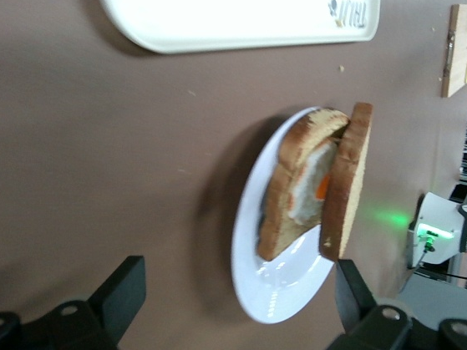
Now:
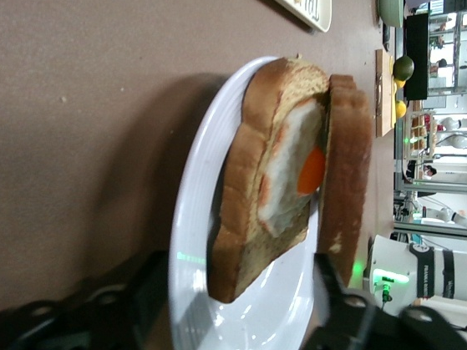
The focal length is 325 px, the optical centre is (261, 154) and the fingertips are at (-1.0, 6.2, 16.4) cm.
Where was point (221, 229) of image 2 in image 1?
[265, 220]
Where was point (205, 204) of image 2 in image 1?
[255, 208]
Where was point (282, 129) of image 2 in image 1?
[303, 167]
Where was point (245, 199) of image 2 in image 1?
[278, 208]
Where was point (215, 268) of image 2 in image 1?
[261, 240]
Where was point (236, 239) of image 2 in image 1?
[273, 227]
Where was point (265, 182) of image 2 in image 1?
[291, 198]
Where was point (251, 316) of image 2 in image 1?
[283, 269]
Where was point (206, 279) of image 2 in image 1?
[256, 246]
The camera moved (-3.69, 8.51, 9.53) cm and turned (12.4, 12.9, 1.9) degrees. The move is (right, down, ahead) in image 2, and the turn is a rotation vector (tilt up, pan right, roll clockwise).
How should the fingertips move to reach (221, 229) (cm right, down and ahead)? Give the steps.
Same point in image 1: (265, 220)
Lens distortion: small
Without the rotation = (265, 220) rotated by (-12.4, -12.9, -1.9) degrees = (192, 302)
Disparity in y = 302 - 229 = 73 px
Pixels from centre = 302 - 154 = 148 px
Depth = (focal length × move down - pixels from centre × move ahead) / disparity = (325 × 8.51 - 148 × 9.53) / 73 = (2765.75 - 1410.44) / 73 = 1355.31 / 73 = 18.6 cm
Right of the camera = (x - centre x) × depth / focal length = (221 - 261) × 18.6 / 325 = -2.3 cm
Down from the camera = (y - centre y) × depth / focal length = (229 - 154) × 18.6 / 325 = 4.3 cm
Offset = (right, down, depth) - fingertips = (-2.3, 4.3, 18.6) - (-1.0, 6.2, 16.4) = (-1.3, -1.9, 2.2) cm
If I closed now, would that point be between the fingertips? no
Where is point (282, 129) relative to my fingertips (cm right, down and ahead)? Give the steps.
Same point in image 1: (303, 167)
Lens distortion: small
Without the rotation = (303, 167) rotated by (-12.4, -12.9, -1.9) degrees = (231, 239)
Disparity in y = 239 - 129 = 110 px
Pixels from centre = 239 - 154 = 85 px
Depth = (focal length × move down - pixels from centre × move ahead) / disparity = (325 × 8.51 - 85 × 9.53) / 110 = (2765.75 - 810.05) / 110 = 1955.7 / 110 = 17.8 cm
Right of the camera = (x - centre x) × depth / focal length = (282 - 261) × 17.8 / 325 = 1.2 cm
Down from the camera = (y - centre y) × depth / focal length = (129 - 154) × 17.8 / 325 = -1.4 cm
Offset = (right, down, depth) - fingertips = (1.2, -1.4, 17.8) - (-1.0, 6.2, 16.4) = (2.2, -7.6, 1.4) cm
If I closed now, would that point be between the fingertips? no
